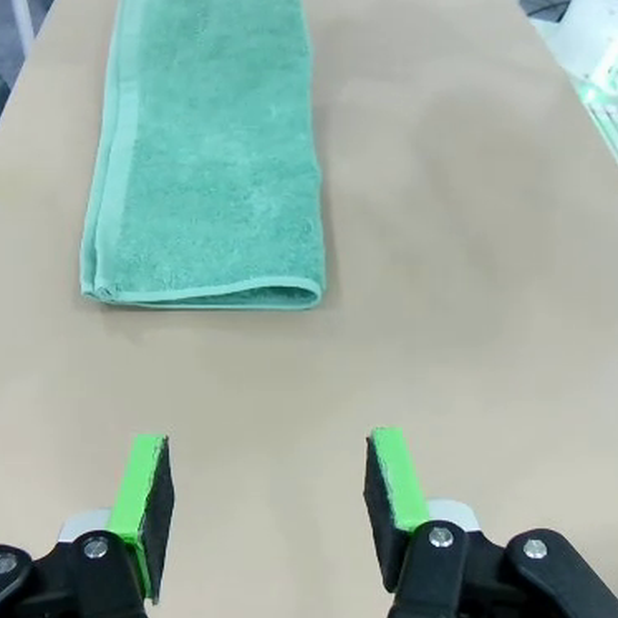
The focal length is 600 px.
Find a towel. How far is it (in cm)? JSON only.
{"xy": [207, 126], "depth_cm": 49.3}
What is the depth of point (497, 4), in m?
0.684
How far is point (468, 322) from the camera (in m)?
0.408
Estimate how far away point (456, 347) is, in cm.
39.7
